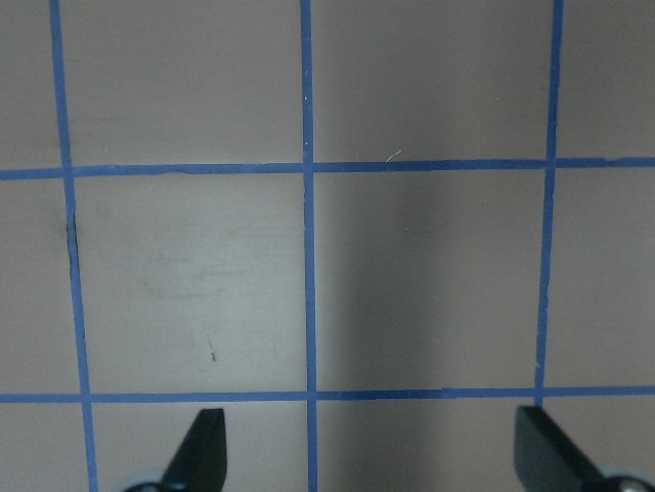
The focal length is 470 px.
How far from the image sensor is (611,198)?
1.552ft

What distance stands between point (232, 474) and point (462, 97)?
0.46 m

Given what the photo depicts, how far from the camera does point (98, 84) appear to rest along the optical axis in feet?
1.51

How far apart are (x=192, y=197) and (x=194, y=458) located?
386 millimetres

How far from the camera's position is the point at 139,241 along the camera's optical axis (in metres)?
0.48

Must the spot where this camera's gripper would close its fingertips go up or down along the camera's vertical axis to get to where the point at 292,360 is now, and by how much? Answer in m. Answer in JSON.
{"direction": "down", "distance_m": 0.062}

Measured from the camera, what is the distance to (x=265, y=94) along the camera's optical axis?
0.46 m

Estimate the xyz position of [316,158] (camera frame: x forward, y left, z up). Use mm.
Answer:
(469, 15, 86)

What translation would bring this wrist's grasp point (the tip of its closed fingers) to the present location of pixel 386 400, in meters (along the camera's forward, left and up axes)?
(0.340, -0.046, -0.105)

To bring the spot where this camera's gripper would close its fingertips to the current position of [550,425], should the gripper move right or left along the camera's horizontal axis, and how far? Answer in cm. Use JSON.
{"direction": "right", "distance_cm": 4.8}

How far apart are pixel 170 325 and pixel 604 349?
45.3cm

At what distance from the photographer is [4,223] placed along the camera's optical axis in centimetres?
47.8

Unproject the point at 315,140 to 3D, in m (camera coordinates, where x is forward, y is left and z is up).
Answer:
(0.467, 0.016, 0.103)

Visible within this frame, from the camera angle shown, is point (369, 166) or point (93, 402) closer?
point (369, 166)

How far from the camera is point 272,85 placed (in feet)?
1.51

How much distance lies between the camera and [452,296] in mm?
486

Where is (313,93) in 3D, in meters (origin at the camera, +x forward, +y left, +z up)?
(0.461, 0.018, 0.147)

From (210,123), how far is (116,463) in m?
0.38

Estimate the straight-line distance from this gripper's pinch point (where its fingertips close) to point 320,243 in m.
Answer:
0.33

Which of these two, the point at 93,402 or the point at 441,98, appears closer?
the point at 441,98

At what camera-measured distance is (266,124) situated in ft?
1.52

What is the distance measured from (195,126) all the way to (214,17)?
0.10 metres

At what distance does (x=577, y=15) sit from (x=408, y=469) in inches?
19.29

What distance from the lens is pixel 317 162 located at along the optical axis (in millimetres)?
470
